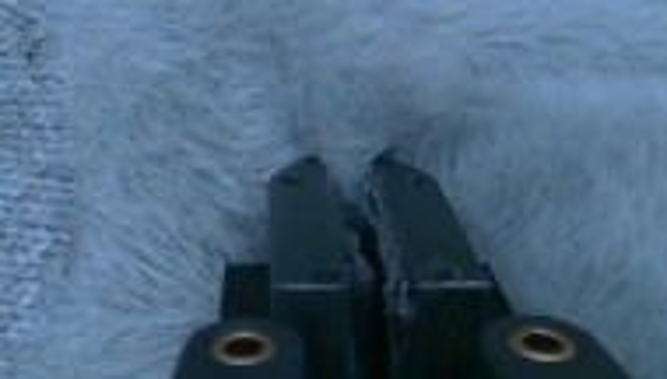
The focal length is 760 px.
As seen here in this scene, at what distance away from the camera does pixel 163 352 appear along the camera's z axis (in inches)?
3.84

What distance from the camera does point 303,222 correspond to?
0.294 feet

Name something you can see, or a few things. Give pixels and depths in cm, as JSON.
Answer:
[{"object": "grey mitten", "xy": [68, 184], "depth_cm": 11.2}]

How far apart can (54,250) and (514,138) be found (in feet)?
0.229

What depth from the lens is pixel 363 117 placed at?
0.114 m

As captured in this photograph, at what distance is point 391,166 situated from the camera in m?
0.108

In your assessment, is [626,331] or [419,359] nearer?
[419,359]

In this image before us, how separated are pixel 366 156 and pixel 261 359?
0.165 feet

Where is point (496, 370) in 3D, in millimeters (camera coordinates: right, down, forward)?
(14, 16, 68)

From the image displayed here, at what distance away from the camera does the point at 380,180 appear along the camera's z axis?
0.333 ft

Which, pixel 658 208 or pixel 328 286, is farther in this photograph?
pixel 658 208

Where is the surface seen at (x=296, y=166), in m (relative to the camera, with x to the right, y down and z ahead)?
(-0.005, -0.003, 0.108)

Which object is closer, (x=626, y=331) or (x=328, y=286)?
(x=328, y=286)

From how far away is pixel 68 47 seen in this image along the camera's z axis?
4.73 inches

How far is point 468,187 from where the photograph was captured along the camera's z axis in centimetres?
11.4

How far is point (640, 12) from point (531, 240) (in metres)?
0.047

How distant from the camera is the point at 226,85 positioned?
11.3cm

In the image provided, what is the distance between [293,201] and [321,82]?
0.027 meters
